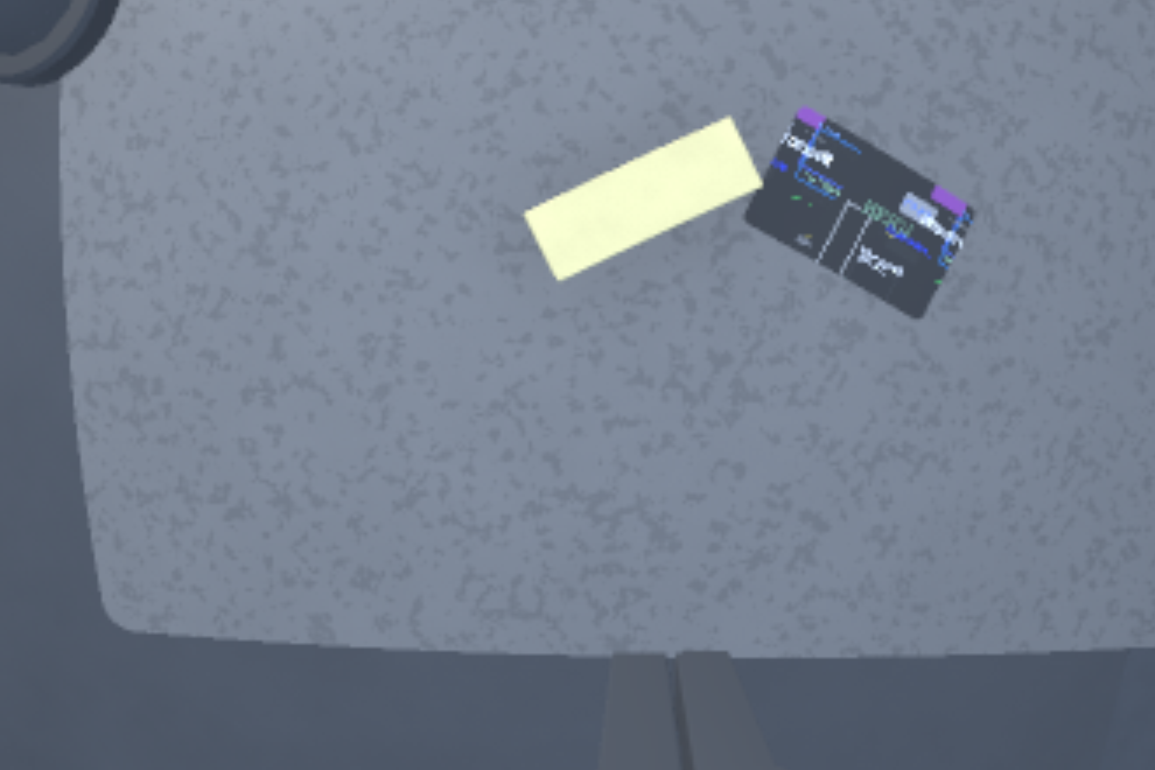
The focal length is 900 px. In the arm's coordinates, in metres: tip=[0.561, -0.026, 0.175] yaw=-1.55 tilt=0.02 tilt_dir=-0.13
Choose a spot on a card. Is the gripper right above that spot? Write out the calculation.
Card: at (859, 211)
Going straight down, the gripper lands at: (620, 383)
Error right in the picture ~ 0.096 m
Error up in the picture ~ 0.071 m
Picture right, in the arm's axes = (cos(yaw), sin(yaw)) = (cos(-1.55), sin(-1.55)) = (0.021, -1.000)
Picture up, in the arm's axes = (-sin(yaw), cos(yaw)) = (1.000, 0.021)
Move = error right * picture right + error up * picture up = 0.096 * (0.021, -1.000) + 0.071 * (1.000, 0.021) = (0.073, -0.095) m
Goal = tip + move = (0.561, -0.026) + (0.073, -0.095) = (0.634, -0.121) m
Length of the move = sqrt(0.073**2 + (-0.095)**2) = 0.120 m
Lined up (within 0.02 m)? 0.120 >= 0.02, so no
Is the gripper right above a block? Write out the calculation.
Block: at (642, 197)
Going straight down, the gripper lands at: (620, 383)
Error right in the picture ~ 0.009 m
Error up in the picture ~ 0.075 m
Picture right, in the arm's axes = (cos(yaw), sin(yaw)) = (cos(-1.55), sin(-1.55)) = (0.021, -1.000)
Picture up, in the arm's axes = (-sin(yaw), cos(yaw)) = (1.000, 0.021)
Move = error right * picture right + error up * picture up = 0.009 * (0.021, -1.000) + 0.075 * (1.000, 0.021) = (0.075, -0.007) m
Goal = tip + move = (0.561, -0.026) + (0.075, -0.007) = (0.636, -0.033) m
Length of the move = sqrt(0.075**2 + (-0.007)**2) = 0.075 m
Lined up (within 0.02 m)? 0.075 >= 0.02, so no
